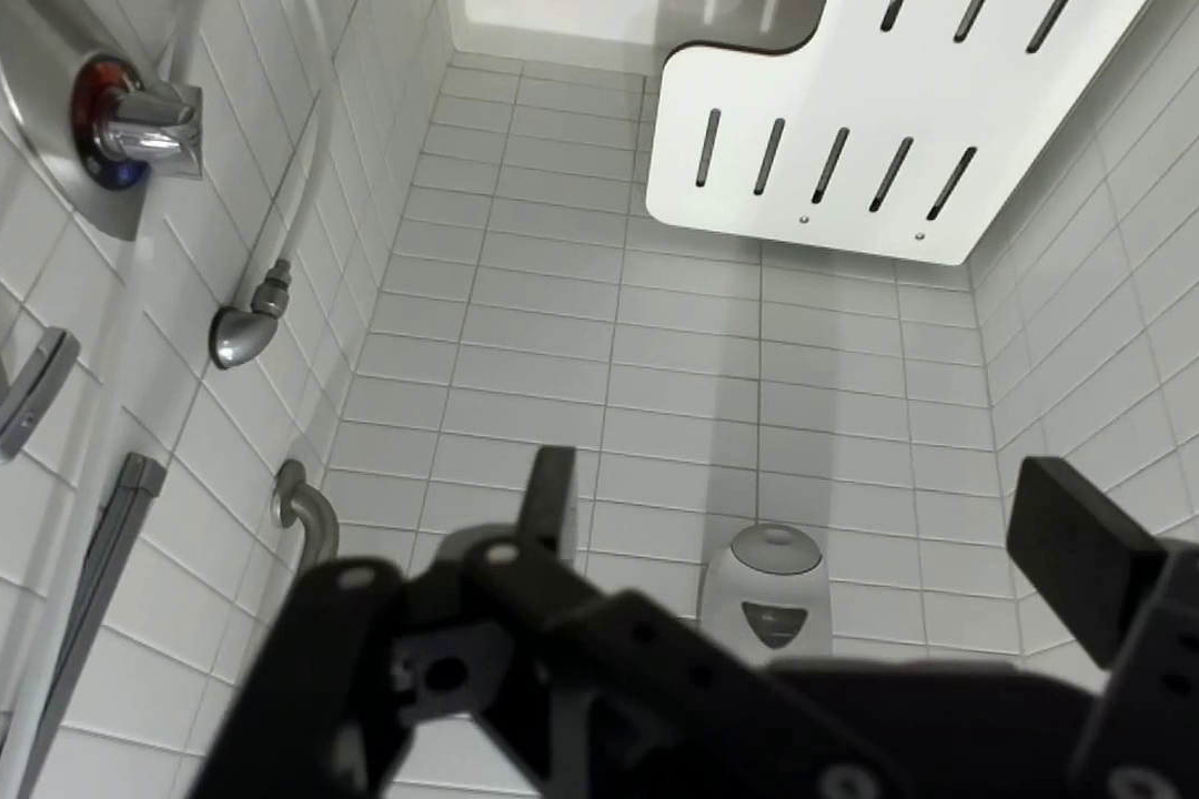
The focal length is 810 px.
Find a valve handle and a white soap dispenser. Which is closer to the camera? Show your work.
Valve handle: pixel (150, 128), depth ≈ 56.6 cm
White soap dispenser: pixel (774, 586), depth ≈ 91.5 cm
Depths: 56.6 < 91.5
Closer: valve handle
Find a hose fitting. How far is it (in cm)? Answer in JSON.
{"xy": [250, 321], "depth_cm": 80.1}
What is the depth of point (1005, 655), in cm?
102.6
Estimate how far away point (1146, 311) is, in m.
0.880
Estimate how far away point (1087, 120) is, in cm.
104.2
